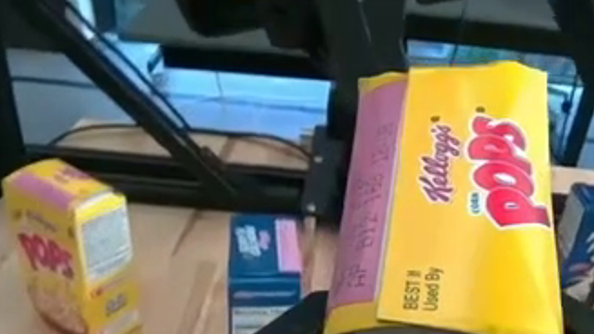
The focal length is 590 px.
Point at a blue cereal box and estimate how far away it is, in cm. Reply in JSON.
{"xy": [266, 267], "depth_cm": 34.8}
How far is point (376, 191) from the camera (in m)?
0.10
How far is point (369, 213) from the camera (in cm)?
9.8
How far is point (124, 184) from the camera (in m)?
0.61
